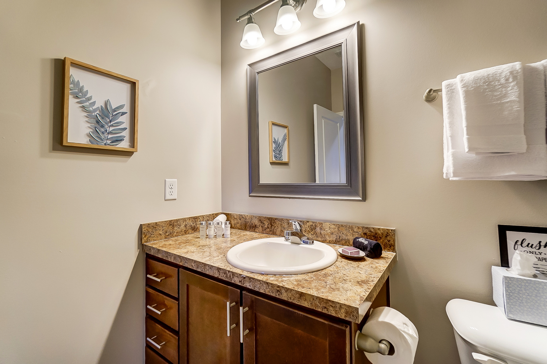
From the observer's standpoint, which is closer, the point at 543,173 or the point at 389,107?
the point at 543,173

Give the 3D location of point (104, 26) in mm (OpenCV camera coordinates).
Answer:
(-764, -702, 1069)

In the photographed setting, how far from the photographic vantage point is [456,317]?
736 millimetres

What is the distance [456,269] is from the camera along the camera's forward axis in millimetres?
868

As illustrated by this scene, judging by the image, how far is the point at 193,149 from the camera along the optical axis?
143cm

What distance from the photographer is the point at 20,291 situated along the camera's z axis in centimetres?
85

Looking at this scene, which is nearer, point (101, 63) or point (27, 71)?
point (27, 71)

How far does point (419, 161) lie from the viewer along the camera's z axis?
944 millimetres

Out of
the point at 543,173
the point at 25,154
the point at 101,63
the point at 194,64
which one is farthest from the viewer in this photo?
the point at 194,64

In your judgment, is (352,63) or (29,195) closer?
(29,195)

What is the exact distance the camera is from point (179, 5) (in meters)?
1.38

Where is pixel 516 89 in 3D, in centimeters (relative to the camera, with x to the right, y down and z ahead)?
(69, -26, 67)

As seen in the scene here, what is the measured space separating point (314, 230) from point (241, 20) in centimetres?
132

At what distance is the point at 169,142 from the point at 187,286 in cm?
76

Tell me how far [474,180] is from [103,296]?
61.7 inches

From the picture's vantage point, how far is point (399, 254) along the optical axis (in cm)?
98

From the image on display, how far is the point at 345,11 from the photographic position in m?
1.13

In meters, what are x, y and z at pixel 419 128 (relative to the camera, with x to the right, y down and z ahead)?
(0.58, -0.21, 0.95)

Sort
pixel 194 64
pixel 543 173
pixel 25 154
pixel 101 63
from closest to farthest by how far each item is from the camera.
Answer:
pixel 543 173, pixel 25 154, pixel 101 63, pixel 194 64

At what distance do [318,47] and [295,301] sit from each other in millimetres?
1157

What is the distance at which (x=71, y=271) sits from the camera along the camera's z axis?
3.15ft

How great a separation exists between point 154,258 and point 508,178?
1411 mm

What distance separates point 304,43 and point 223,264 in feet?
3.77
